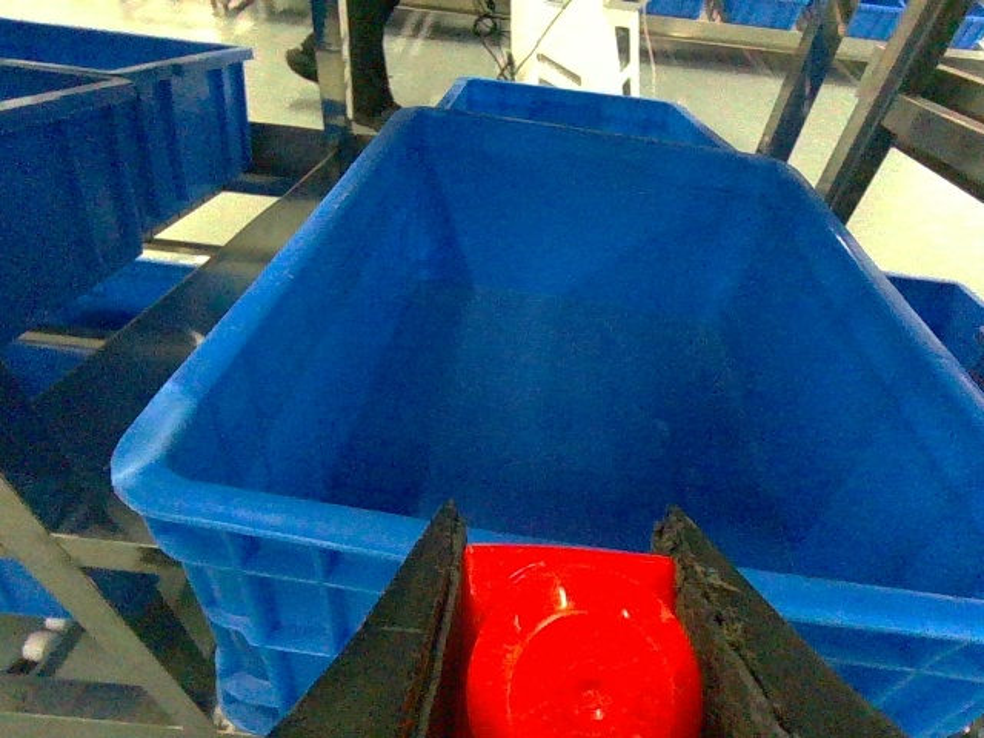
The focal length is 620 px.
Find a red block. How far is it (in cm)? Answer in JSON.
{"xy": [577, 646], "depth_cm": 7.0}
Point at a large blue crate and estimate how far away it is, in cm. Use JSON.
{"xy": [585, 323], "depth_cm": 58.5}
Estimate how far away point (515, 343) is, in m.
0.550
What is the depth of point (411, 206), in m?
0.525
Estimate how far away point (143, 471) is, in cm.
18.2
